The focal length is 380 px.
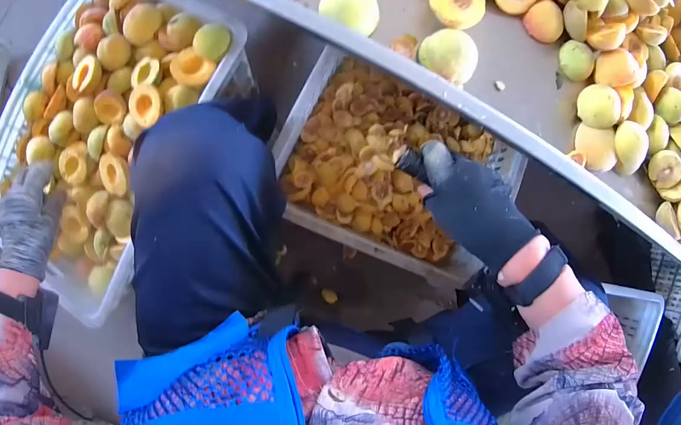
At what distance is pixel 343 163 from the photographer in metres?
0.539

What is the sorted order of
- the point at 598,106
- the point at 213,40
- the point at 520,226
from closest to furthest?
the point at 520,226, the point at 598,106, the point at 213,40

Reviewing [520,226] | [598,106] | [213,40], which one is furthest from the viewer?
[213,40]

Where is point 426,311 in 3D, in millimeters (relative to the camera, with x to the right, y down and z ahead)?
(184, 221, 786)

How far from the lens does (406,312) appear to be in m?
0.772

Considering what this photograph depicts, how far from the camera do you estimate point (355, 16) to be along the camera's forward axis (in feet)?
1.130

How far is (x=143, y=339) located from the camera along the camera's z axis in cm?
37.5

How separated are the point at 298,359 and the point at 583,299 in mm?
254

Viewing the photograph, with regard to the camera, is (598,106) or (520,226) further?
(598,106)

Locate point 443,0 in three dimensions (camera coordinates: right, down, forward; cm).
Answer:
(11.2, -22.5, 34.6)

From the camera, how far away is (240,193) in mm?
332

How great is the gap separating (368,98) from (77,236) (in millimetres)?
543

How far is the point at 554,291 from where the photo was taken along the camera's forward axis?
29.6 cm

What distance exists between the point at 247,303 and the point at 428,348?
0.598ft

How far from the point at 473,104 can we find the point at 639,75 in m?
0.273

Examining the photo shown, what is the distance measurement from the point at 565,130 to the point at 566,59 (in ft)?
0.310

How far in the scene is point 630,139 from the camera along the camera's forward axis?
355 millimetres

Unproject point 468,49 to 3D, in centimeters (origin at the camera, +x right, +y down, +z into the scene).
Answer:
(14.0, -17.3, 36.0)

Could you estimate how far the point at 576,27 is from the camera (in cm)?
36.0

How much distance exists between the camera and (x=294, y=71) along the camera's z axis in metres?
0.756

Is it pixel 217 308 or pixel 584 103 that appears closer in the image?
pixel 217 308

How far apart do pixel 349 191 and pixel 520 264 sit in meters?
0.288
